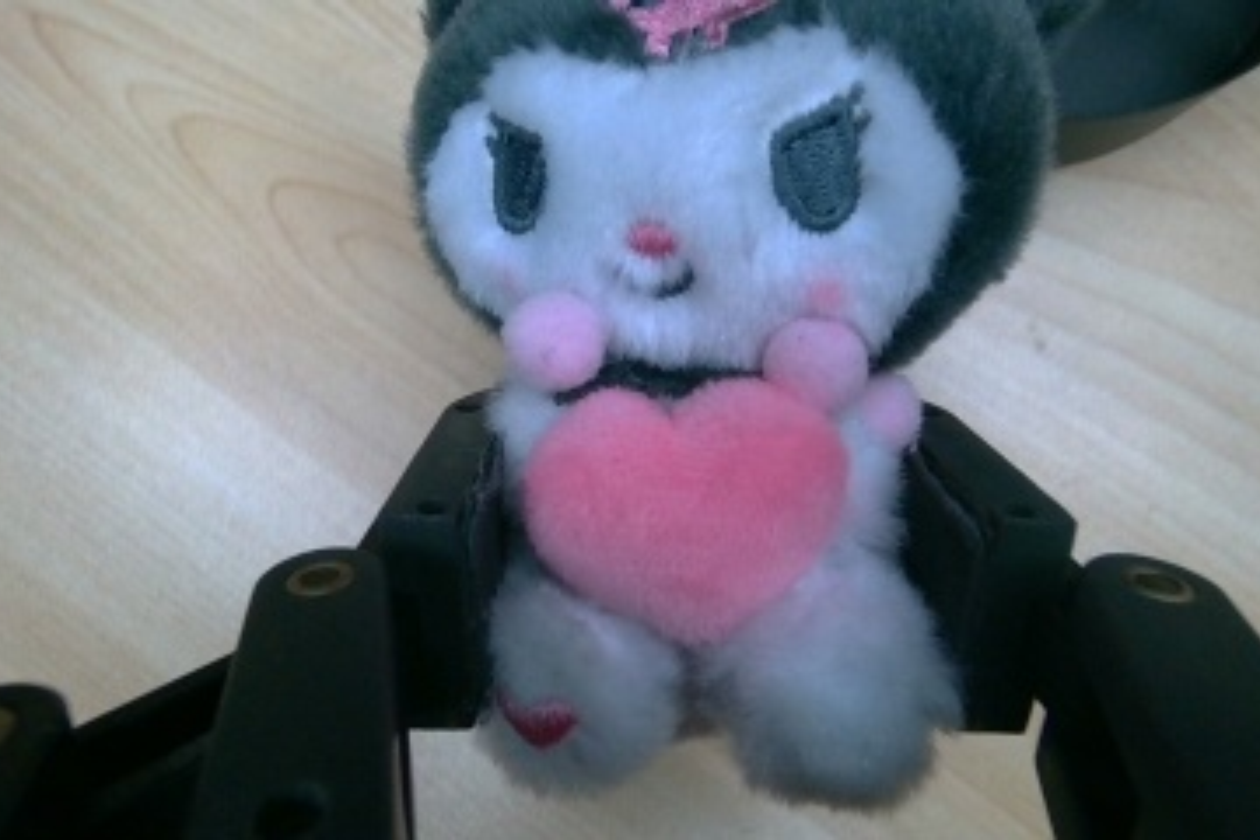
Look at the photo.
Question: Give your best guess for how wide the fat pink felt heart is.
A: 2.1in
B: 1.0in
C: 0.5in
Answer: B

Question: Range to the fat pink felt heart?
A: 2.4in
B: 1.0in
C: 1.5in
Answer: A

